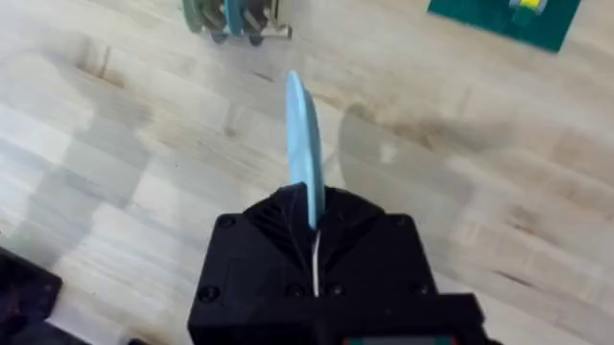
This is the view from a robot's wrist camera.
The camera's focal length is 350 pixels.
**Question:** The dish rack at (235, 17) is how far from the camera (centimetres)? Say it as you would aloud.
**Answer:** Thirty-seven centimetres.

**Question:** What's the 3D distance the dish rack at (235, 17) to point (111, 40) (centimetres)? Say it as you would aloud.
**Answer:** Twenty-two centimetres.

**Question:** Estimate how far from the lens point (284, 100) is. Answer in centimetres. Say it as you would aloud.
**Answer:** Forty-five centimetres.

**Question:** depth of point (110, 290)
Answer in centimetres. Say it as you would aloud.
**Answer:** Fifty centimetres.

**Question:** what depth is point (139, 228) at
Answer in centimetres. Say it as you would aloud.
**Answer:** Forty-nine centimetres.

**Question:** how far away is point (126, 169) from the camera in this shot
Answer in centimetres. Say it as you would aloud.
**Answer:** Forty-nine centimetres.

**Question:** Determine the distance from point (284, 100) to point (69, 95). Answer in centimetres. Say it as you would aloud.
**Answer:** Thirty centimetres.

